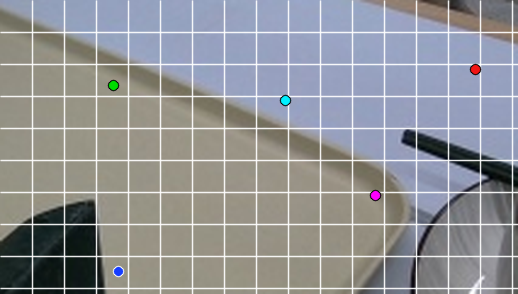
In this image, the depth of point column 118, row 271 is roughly 20 cm.
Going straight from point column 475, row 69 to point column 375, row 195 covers 17 cm.
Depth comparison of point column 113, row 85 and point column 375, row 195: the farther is point column 113, row 85.
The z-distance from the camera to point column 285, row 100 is 32 cm.
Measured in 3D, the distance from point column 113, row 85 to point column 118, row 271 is 15 cm.
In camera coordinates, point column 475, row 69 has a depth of 36 cm.
